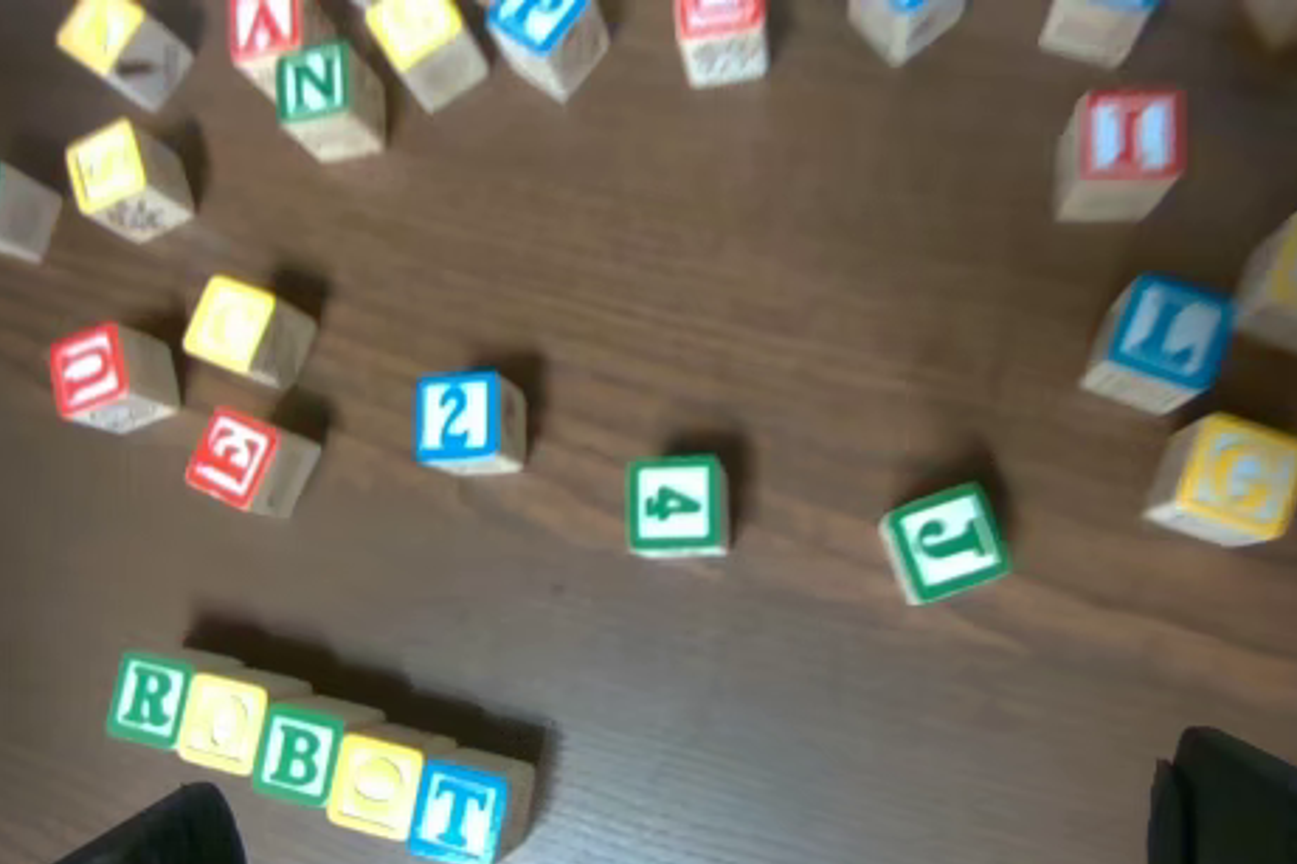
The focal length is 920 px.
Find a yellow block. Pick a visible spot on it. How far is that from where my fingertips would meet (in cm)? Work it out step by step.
Where the fingertips would meet: pixel (670, 838), depth ≈ 9.5 cm
Yellow block: pixel (234, 313), depth ≈ 33.1 cm
Forward = object depth − fingertip depth = 33.1 − 9.5 = 23.6 cm
Right of the fingertips ≈ -15.9 cm
Down from the fingertips ≈ -10.4 cm
Distance = √(forward² + right² + down²) = √(23.6² + (-15.9)² + (-10.4)²) = 30.3 cm
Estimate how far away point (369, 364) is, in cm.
35.4
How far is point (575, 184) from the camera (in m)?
0.349
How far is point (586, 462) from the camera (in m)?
0.334
